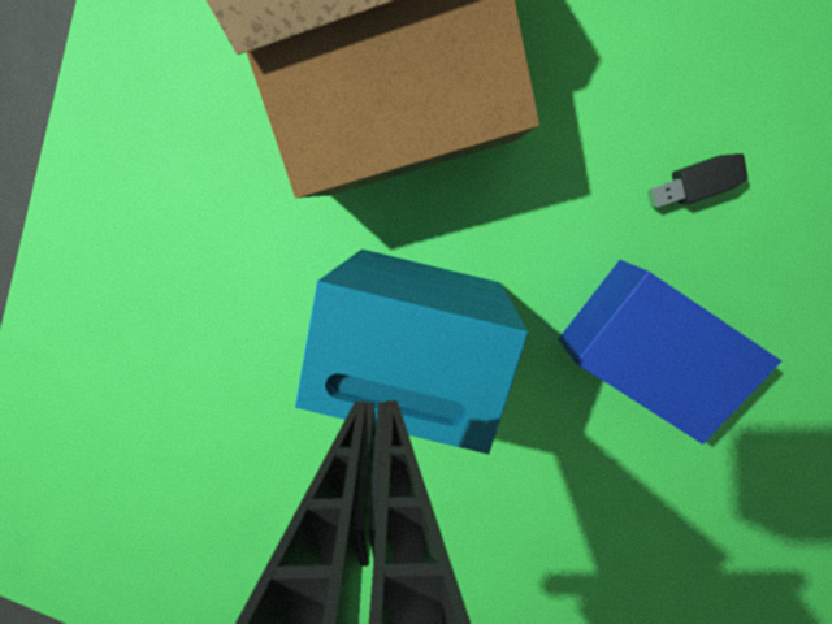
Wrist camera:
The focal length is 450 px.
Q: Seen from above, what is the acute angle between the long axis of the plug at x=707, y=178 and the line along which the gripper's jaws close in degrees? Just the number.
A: 19
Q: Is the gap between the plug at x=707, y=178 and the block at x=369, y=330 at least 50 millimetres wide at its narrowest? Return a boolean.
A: true
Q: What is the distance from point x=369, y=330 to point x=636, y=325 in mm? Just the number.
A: 113
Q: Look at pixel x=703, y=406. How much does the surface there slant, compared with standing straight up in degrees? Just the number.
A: 90
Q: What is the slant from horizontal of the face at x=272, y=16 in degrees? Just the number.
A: 40
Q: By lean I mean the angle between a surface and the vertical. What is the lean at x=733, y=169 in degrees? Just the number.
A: 83
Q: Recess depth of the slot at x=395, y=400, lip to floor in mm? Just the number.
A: 6
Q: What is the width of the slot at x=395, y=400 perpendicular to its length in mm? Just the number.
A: 9
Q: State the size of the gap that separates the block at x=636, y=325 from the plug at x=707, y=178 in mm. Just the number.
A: 26
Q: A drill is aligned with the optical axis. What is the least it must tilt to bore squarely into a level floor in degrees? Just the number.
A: 16
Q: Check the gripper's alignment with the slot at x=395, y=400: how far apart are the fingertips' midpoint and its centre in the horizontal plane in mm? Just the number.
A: 15
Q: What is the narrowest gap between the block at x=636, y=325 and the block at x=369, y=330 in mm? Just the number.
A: 35
